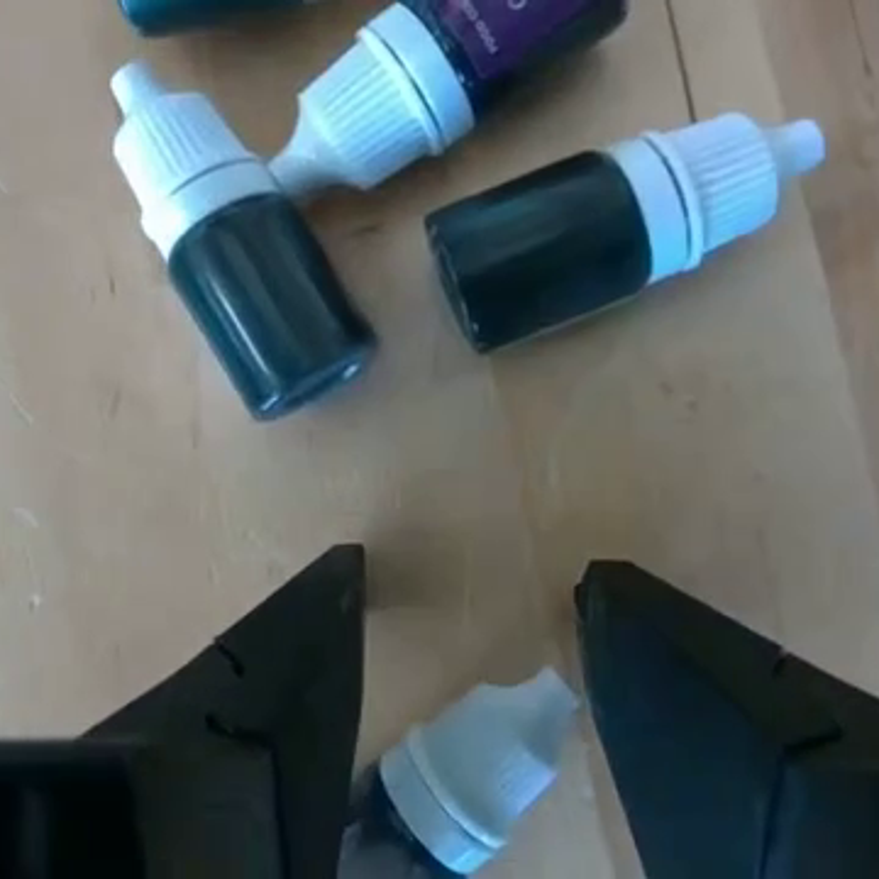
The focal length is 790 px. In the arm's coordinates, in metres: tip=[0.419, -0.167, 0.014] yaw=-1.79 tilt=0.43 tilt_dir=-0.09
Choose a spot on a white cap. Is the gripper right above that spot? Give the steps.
White cap: pixel (479, 763)
Spot straight below the gripper: (480, 585)
Error right in the picture ≈ 0.000 m
Error up in the picture ≈ -0.023 m
Picture right, in the arm's axes = (cos(yaw), sin(yaw)) = (cos(-1.79), sin(-1.79)) = (-0.217, -0.976)
Picture up, in the arm's axes = (-sin(yaw), cos(yaw)) = (0.976, -0.217)
Move = error right * picture right + error up * picture up = 0.000 * (-0.217, -0.976) + (-0.023) * (0.976, -0.217) = (-0.022, 0.005) m
Goal = tip + move = (0.419, -0.167) + (-0.022, 0.005) = (0.397, -0.162) m
Distance to move = sqrt((-0.022)^2 + 0.005^2) = 0.023 m
Lined up (within 0.02 m)? 0.023 >= 0.02, so no
